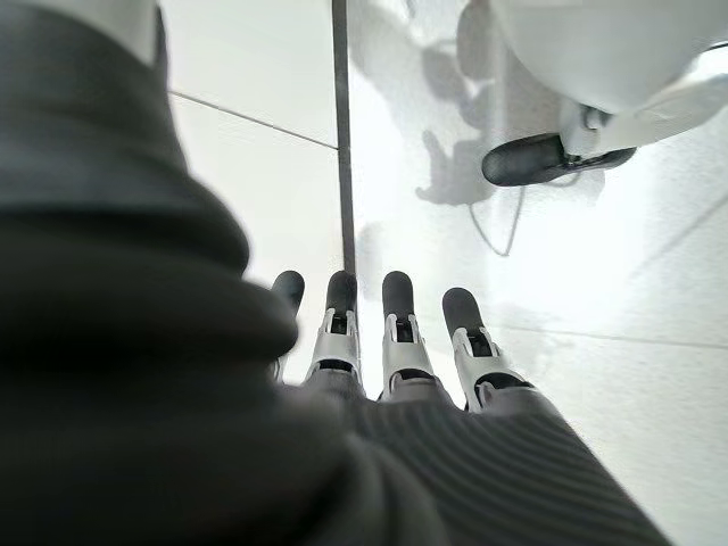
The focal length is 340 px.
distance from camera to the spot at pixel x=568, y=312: 51cm
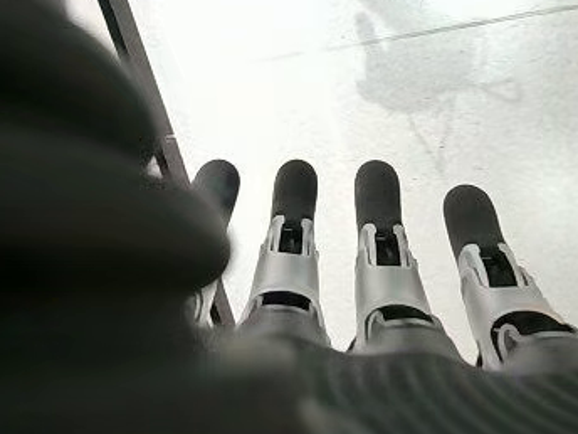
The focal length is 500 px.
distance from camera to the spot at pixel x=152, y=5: 59cm
